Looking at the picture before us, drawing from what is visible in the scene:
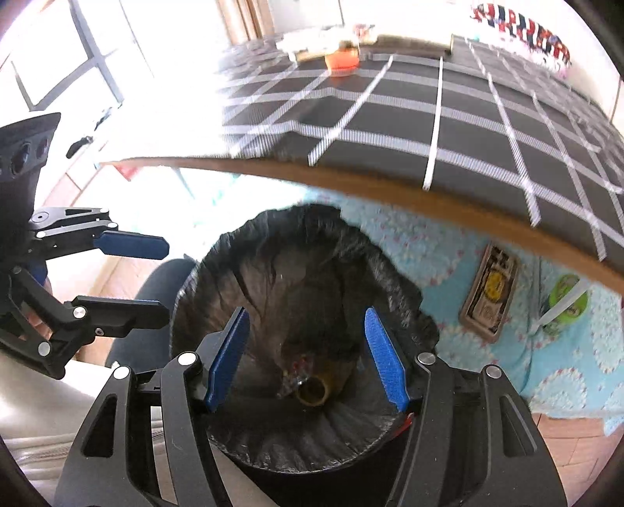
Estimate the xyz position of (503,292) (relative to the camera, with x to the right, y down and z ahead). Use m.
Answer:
(0.298, 0.057, 0.281)

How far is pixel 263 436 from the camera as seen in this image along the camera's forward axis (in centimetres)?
18.2

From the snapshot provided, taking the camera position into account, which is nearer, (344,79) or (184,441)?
(184,441)

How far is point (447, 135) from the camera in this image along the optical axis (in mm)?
95

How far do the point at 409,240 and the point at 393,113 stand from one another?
0.905ft

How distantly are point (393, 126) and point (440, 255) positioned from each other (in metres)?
0.29

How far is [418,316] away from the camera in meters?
0.16

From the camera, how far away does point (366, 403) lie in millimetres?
190

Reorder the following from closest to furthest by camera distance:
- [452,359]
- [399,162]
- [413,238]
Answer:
1. [399,162]
2. [452,359]
3. [413,238]

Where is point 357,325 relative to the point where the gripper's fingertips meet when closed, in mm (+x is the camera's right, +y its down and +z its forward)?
(57, 51, 157)

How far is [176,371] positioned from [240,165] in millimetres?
101

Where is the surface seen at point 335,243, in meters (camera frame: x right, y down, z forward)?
(0.021, -0.010, 0.204)

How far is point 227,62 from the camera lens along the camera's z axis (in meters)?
0.30

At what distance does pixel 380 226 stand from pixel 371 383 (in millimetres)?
248

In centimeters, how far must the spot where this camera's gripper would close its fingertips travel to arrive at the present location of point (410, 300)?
7.8

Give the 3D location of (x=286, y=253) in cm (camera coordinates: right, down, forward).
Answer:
(-2.3, -0.2, 23.1)

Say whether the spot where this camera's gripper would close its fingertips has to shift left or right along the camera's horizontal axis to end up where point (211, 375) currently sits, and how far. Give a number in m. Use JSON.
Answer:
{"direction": "left", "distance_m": 0.034}

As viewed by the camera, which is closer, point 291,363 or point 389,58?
point 389,58

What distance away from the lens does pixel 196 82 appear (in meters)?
0.27

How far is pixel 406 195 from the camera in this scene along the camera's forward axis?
86mm

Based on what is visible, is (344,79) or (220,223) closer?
(344,79)

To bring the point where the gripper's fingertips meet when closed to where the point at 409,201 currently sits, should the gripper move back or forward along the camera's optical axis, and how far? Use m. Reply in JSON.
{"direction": "back", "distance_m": 0.042}

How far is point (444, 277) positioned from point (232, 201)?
17.89 inches

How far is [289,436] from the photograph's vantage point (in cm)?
18.8

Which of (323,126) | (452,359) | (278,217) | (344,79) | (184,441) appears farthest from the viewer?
(452,359)

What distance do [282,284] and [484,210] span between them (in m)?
0.23

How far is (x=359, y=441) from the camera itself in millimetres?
142
